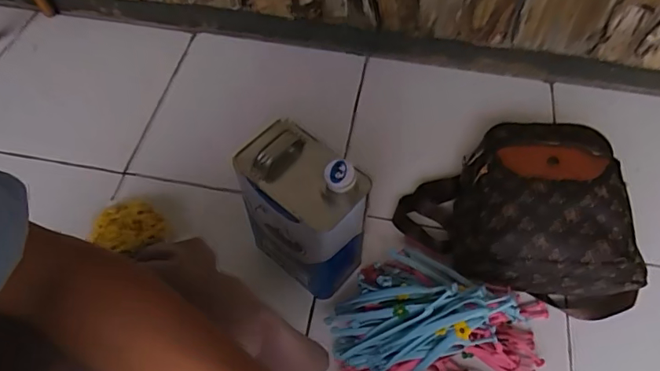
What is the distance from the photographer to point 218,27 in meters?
1.045

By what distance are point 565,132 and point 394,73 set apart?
0.402 meters

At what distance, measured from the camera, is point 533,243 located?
2.219ft

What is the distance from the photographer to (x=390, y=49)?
3.338 feet

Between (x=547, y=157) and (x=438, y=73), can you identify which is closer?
(x=547, y=157)

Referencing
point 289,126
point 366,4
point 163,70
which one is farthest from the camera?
point 163,70

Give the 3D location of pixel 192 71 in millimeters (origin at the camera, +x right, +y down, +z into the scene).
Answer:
(-322, -267, 1124)

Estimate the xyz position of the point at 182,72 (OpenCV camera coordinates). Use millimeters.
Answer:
(-344, -263, 1123)

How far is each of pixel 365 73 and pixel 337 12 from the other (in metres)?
0.144

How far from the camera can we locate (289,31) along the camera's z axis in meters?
1.027

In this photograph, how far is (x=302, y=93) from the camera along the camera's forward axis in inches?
43.88

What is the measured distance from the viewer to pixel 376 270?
2.486 feet

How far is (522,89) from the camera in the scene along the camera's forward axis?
98.3 cm

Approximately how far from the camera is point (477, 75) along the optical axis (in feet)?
3.302

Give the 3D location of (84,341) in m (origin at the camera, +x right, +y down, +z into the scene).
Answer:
(-0.150, 0.096, 0.295)

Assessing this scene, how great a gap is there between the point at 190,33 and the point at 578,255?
0.877 m

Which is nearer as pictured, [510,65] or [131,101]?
[510,65]

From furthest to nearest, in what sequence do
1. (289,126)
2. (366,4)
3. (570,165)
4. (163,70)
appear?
1. (163,70)
2. (366,4)
3. (570,165)
4. (289,126)

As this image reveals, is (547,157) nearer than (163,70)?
Yes

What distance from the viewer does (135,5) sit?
1.034m

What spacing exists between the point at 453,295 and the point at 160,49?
855 mm

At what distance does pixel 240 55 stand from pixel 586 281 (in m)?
0.818

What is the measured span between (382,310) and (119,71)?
86.6 centimetres
